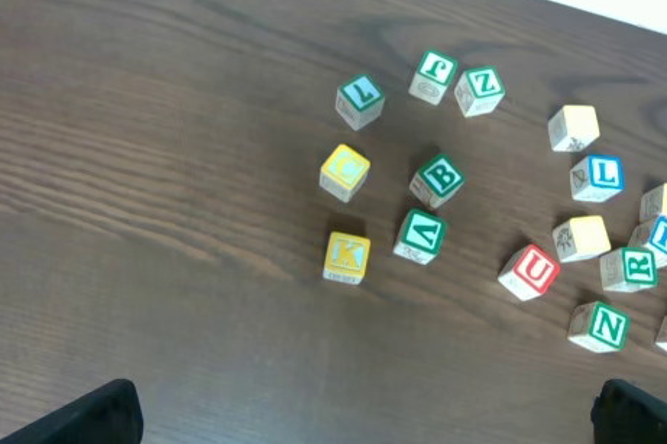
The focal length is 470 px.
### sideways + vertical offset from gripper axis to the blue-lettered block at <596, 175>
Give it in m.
The alignment correction needed for the blue-lettered block at <596, 175> in the end effector's frame is 0.197 meters right and 0.052 meters down.

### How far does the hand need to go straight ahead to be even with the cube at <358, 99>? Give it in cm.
I'd say 32.9 centimeters.

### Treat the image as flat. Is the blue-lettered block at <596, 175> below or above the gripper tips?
In the image, the blue-lettered block at <596, 175> is above the gripper tips.

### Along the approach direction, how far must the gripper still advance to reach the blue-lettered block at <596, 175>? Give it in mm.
Still 311 millimeters.

